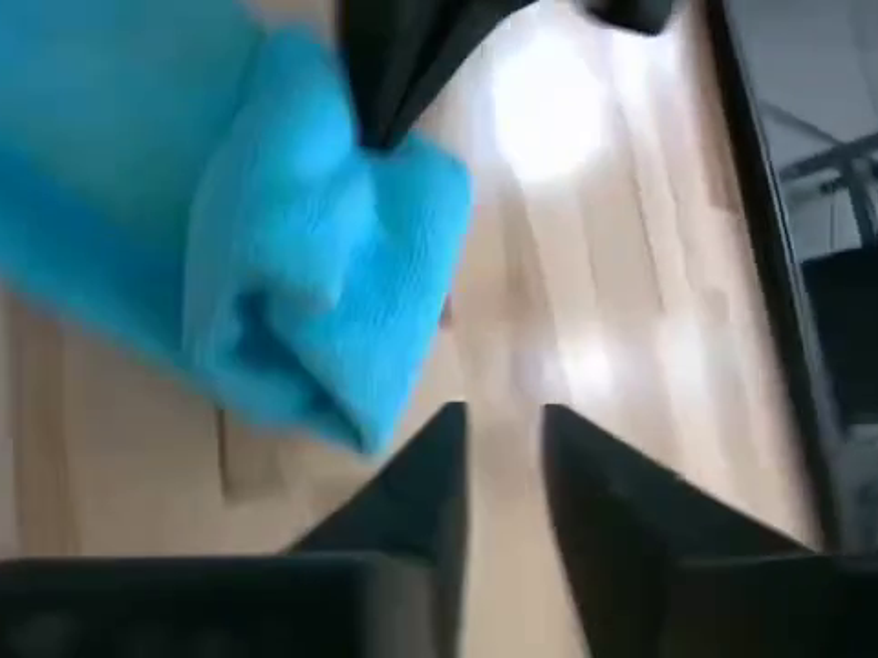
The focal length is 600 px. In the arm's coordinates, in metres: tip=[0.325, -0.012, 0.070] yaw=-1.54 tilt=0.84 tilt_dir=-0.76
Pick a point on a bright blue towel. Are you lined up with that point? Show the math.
Bright blue towel: pixel (123, 158)
Where the gripper would land if lowered straight down: (337, 434)
Gap right in the image: about -0.058 m
Gap up in the image: about 0.070 m
Image right, in the arm's axes = (cos(yaw), sin(yaw)) = (cos(-1.54), sin(-1.54)) = (0.031, -1.000)
Image up, in the arm's axes = (-sin(yaw), cos(yaw)) = (1.000, 0.031)
Move = gap right * image right + gap up * image up = -0.058 * (0.031, -1.000) + 0.070 * (1.000, 0.031) = (0.068, 0.060) m
New position = tip + move = (0.325, -0.012) + (0.068, 0.060) = (0.393, 0.048) m
Length of the move = sqrt(0.068^2 + 0.060^2) = 0.091 m
Lined up (within 0.02 m)? 0.091 >= 0.02, so no
